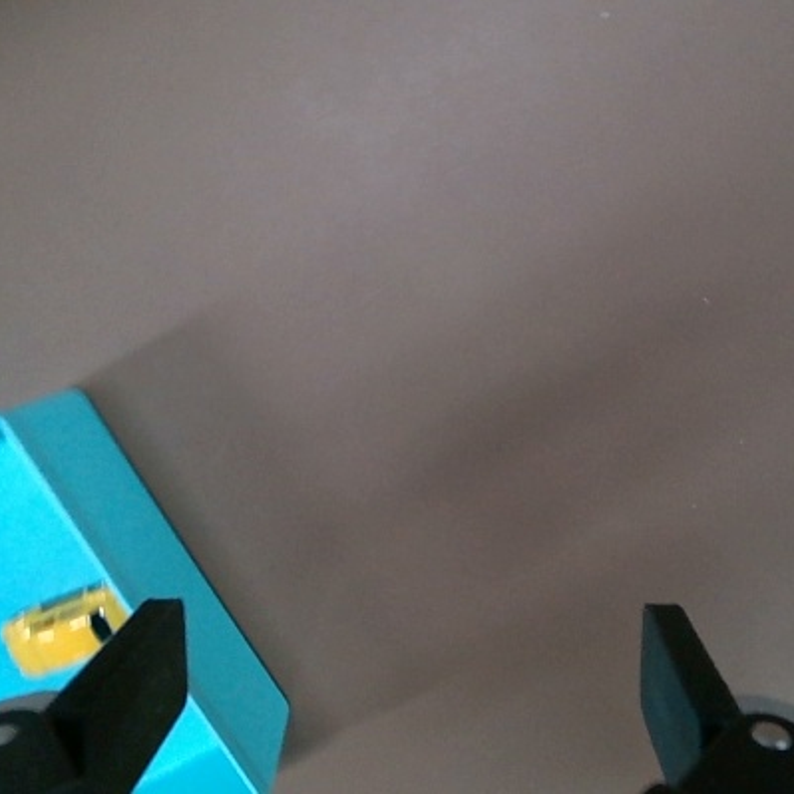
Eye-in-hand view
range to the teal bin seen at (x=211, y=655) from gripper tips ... 38.5 cm
